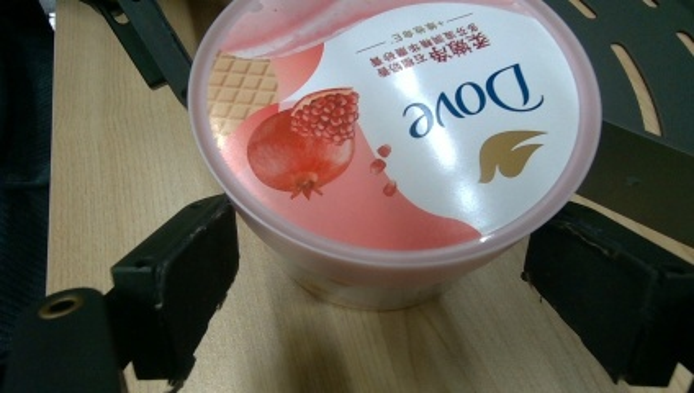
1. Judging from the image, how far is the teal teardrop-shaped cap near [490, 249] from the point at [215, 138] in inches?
Not found.
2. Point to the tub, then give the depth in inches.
[393, 140], 2.7 inches
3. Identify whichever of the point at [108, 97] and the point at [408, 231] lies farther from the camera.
The point at [108, 97].
